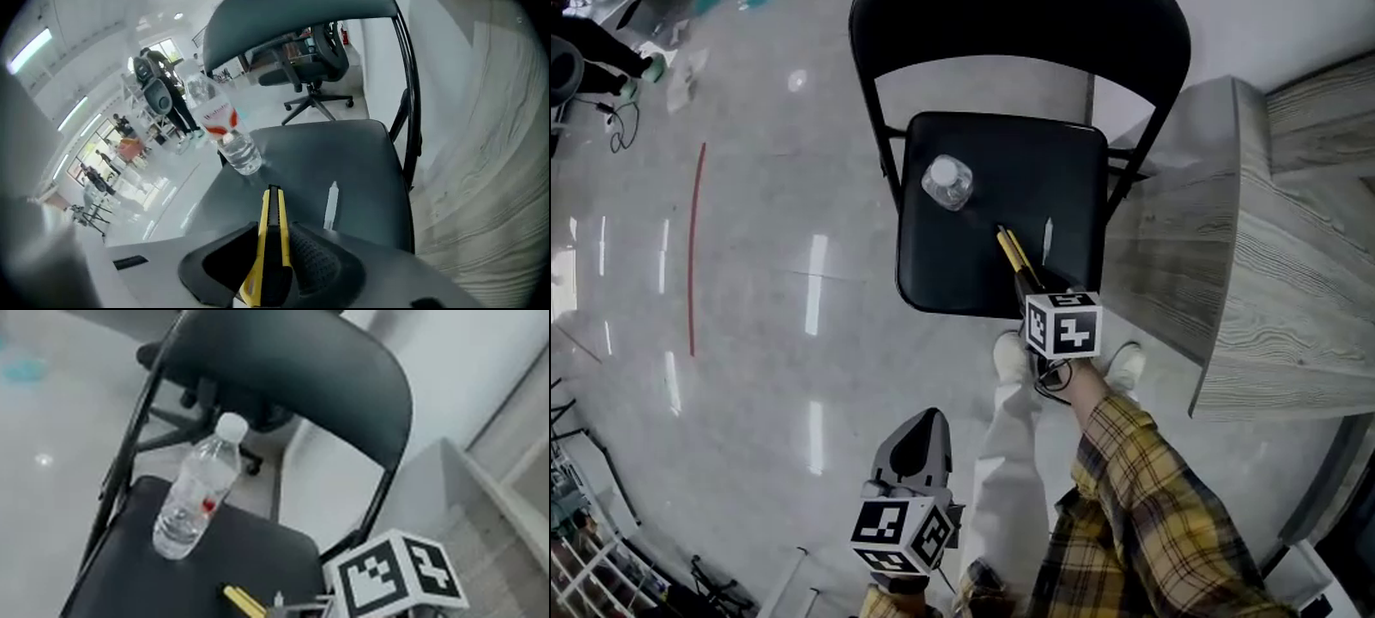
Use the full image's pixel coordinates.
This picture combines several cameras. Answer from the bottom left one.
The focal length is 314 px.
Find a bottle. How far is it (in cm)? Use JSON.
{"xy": [196, 489], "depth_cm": 37.0}
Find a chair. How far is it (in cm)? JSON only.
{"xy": [141, 608], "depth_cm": 37.7}
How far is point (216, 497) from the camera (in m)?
0.381
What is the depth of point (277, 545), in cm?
59.7
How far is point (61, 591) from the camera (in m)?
0.782
